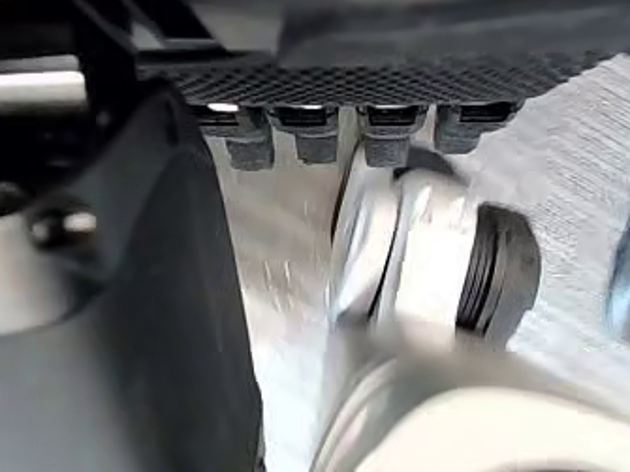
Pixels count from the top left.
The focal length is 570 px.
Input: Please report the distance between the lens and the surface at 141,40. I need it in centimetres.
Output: 6.6 centimetres
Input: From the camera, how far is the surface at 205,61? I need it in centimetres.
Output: 7.8 centimetres
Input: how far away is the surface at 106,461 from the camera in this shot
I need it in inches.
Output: 2.0 inches
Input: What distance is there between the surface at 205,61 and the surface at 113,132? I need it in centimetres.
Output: 3.1 centimetres
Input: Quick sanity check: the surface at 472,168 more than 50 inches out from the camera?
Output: no
